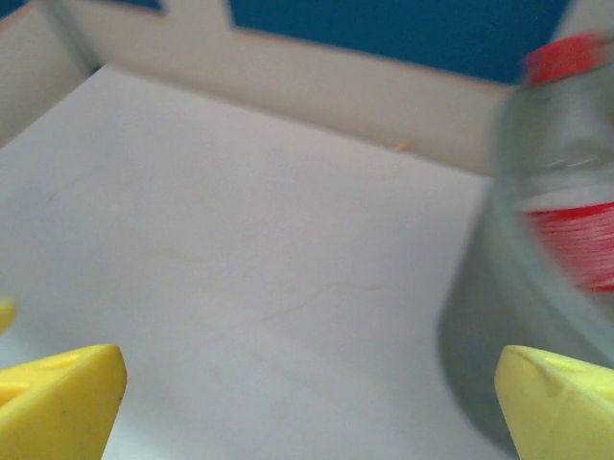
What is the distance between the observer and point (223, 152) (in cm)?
59.7

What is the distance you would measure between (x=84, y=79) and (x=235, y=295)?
0.653 metres

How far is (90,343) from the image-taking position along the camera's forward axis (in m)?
0.444

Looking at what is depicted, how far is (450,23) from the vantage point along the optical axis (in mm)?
408

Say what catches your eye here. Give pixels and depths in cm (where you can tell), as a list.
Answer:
- blurred bottle (571, 225)
- bin (494, 316): 23.0 cm

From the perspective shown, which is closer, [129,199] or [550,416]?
[550,416]

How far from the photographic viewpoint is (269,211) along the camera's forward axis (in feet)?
1.722

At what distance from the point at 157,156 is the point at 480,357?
538 mm

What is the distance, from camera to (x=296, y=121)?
62.6cm

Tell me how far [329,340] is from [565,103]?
0.312 metres

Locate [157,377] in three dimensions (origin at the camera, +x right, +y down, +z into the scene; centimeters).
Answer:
(-16.3, 16.3, 41.5)

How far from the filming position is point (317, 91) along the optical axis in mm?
574

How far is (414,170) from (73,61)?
2.385ft

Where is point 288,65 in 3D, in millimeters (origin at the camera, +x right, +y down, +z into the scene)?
(-25, -245, 560)

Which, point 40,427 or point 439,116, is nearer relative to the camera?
point 40,427

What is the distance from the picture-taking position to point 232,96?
0.673m

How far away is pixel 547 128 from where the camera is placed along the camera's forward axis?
0.211m

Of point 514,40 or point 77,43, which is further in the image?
point 77,43
